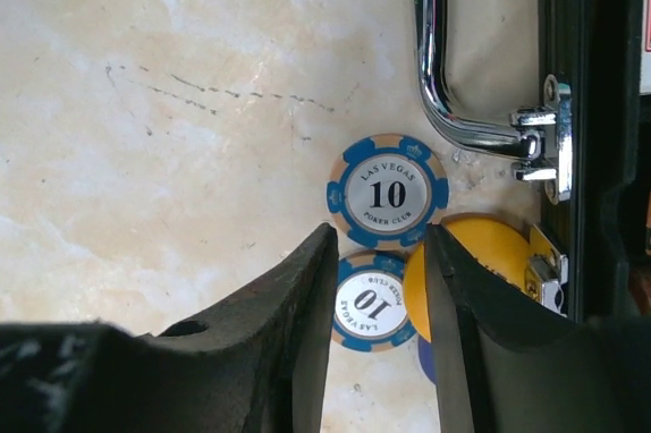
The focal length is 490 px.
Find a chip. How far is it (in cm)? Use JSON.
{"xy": [387, 188], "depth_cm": 16.1}
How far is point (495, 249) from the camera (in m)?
0.166
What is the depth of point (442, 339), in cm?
10.8
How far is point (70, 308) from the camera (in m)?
0.167
